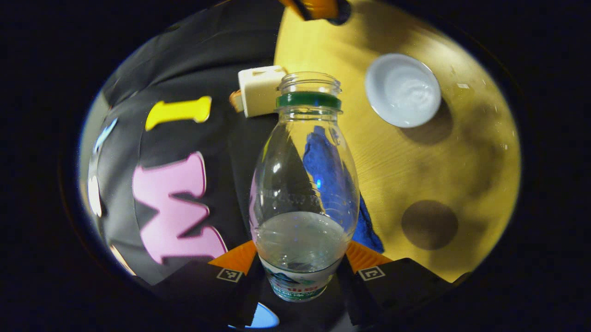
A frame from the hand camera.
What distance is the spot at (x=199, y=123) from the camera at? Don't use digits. Forty centimetres
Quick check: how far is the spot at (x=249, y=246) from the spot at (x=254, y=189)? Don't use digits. Seven centimetres
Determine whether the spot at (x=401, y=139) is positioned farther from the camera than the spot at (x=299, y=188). Yes
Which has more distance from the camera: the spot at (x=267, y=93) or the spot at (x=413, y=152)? The spot at (x=267, y=93)
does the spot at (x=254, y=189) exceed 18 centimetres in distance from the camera No
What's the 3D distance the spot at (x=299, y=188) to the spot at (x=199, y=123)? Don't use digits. Fifty-one centimetres
